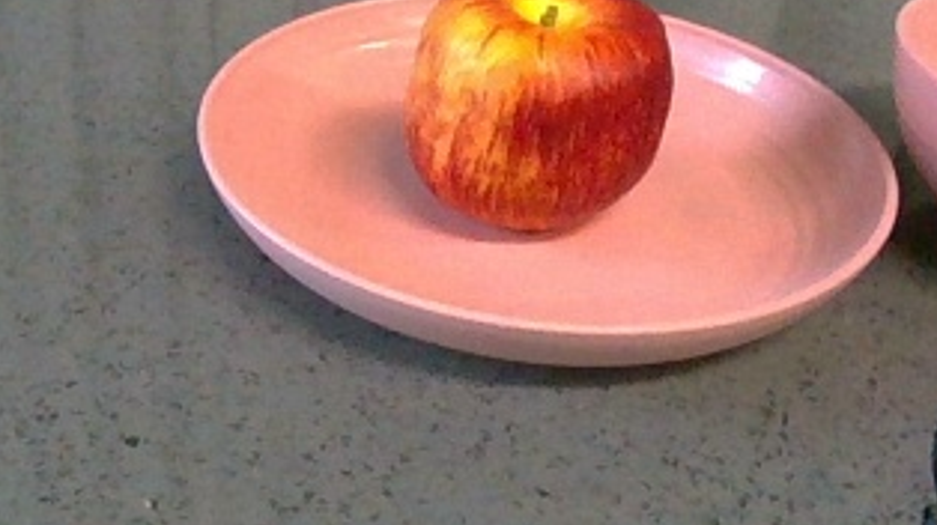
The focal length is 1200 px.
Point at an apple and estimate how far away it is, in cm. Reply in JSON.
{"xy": [535, 114], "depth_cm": 29.5}
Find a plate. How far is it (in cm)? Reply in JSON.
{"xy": [762, 207], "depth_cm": 34.2}
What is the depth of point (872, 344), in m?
0.299
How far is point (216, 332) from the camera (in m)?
0.297
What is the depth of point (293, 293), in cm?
31.3
